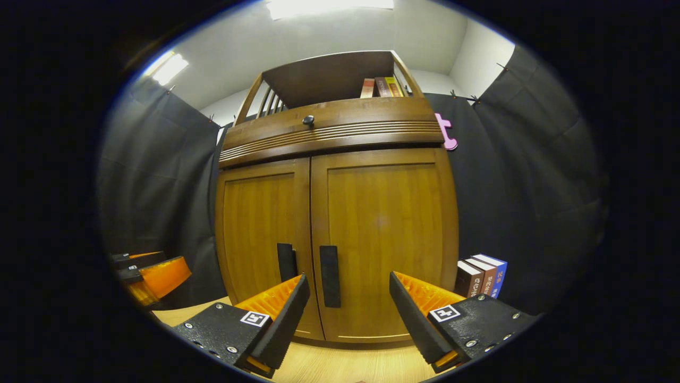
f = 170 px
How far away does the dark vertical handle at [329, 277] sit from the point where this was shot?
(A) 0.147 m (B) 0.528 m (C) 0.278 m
C
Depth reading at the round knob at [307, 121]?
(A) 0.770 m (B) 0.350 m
B
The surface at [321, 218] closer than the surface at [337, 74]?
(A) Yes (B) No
A
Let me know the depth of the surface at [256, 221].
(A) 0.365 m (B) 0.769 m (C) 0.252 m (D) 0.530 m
A
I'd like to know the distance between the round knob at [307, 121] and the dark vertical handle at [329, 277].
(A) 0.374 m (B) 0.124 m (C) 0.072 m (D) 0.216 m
A
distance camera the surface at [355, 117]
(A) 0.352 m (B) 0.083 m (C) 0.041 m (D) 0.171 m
A
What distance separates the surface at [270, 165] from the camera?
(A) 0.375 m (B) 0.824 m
A
